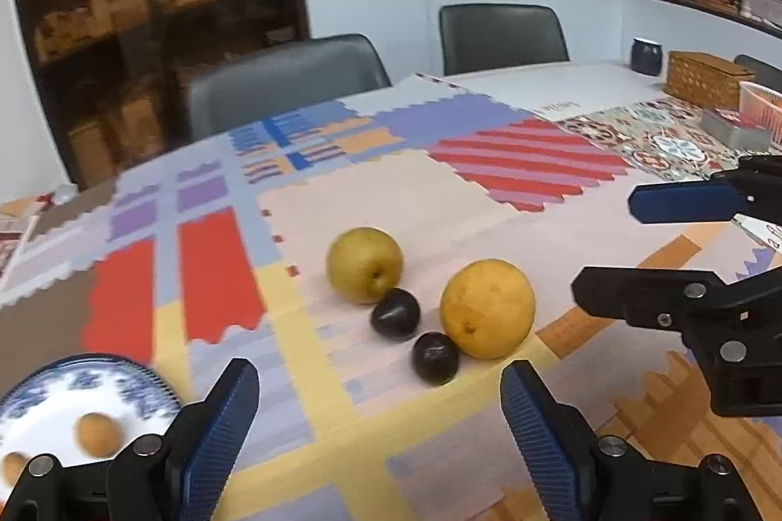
**Question:** If the gripper ignored the item closer to the image's bottom edge, which of the small dark purple fruit located at (437, 357) or the dark mug located at (645, 60) would it pick?
A. the small dark purple fruit
B. the dark mug
**Answer:** B. the dark mug

**Question:** Going straight to the small dark purple fruit located at (437, 357) from the dark mug located at (645, 60), does the wrist move toward the image's right or left side?
A. left
B. right
**Answer:** A. left

**Question:** Looking through the camera, which side of the small dark purple fruit located at (437, 357) does the dark mug located at (645, 60) not sit on, right or left?
A. left
B. right
**Answer:** A. left

**Question:** Which image direction, right or left, takes a centred tool away from the woven box located at (697, 78)?
A. right
B. left
**Answer:** B. left

**Question:** If the two objects were actually the same size, which would look bigger in the image, the small dark purple fruit located at (437, 357) or the dark mug located at (645, 60)?
A. the small dark purple fruit
B. the dark mug
**Answer:** A. the small dark purple fruit

